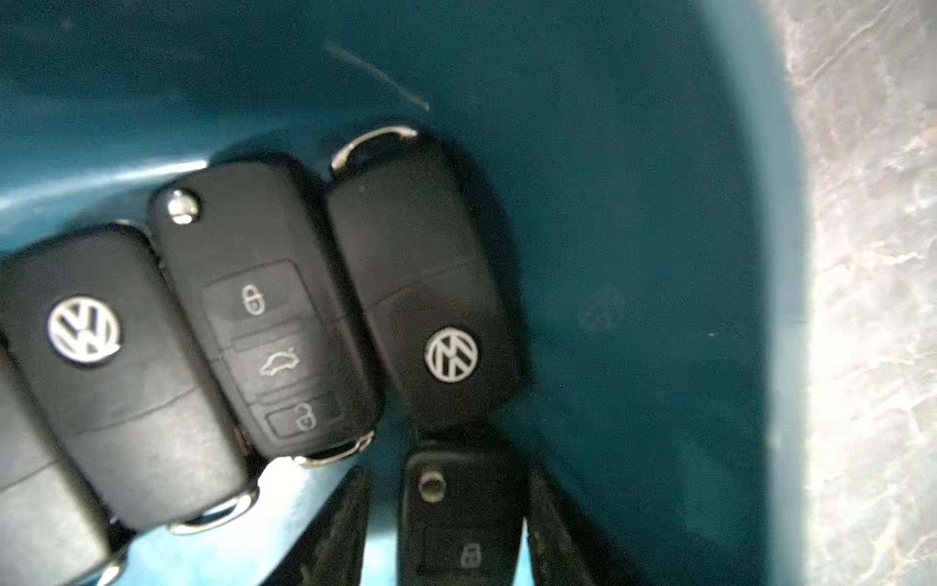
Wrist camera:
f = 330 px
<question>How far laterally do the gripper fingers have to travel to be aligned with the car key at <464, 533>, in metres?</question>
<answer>Right: 0.003 m</answer>
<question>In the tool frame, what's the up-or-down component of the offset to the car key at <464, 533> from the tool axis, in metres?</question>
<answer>Down: 0.002 m</answer>
